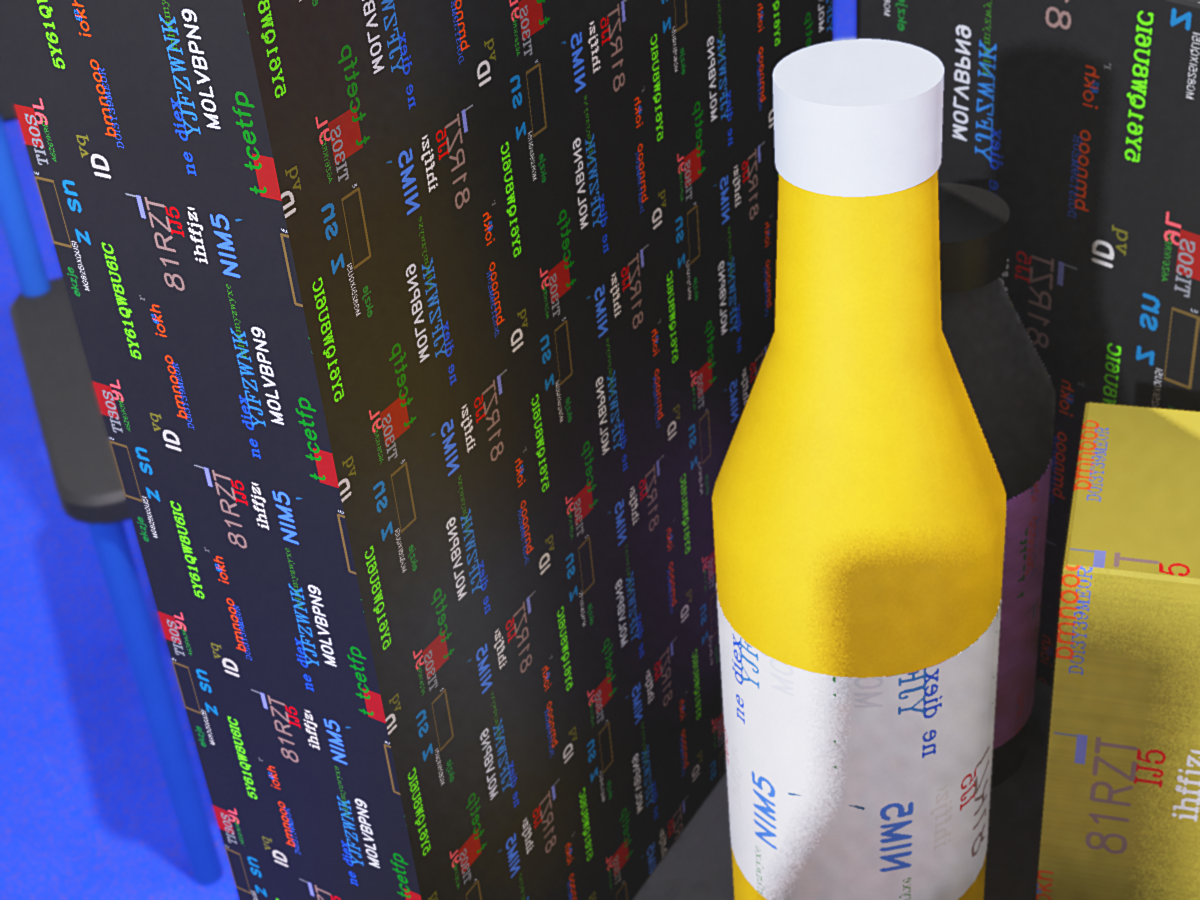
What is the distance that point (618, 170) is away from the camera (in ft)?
1.210

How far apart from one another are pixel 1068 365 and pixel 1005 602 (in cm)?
6.3

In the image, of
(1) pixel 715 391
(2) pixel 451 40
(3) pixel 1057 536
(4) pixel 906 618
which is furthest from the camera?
(3) pixel 1057 536

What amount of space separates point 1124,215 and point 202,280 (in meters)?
0.229

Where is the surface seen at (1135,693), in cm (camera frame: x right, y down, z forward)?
(11.1, 5.0, 37.1)

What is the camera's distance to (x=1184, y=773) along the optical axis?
0.379m

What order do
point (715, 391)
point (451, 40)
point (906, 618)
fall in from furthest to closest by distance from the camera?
point (715, 391) → point (906, 618) → point (451, 40)

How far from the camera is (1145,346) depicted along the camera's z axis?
0.437m

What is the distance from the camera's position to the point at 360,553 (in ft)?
1.056

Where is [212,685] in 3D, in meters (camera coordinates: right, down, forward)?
(-0.080, 0.048, 0.369)

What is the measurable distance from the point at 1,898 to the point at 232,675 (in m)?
1.508

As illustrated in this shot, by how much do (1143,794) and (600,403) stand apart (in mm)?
144

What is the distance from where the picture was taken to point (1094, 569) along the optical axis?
357 mm

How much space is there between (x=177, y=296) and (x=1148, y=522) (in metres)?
0.198

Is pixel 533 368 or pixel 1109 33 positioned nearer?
pixel 533 368

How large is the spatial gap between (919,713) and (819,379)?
0.076m

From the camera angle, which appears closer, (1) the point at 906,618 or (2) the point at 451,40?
(2) the point at 451,40

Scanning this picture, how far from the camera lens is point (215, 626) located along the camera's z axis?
35.7cm

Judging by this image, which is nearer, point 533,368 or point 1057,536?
point 533,368

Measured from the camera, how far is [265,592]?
34.1cm

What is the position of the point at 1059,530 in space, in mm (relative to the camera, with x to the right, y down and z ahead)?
(125, 22, 487)

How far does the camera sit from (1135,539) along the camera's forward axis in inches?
14.30

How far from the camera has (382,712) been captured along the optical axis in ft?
1.120
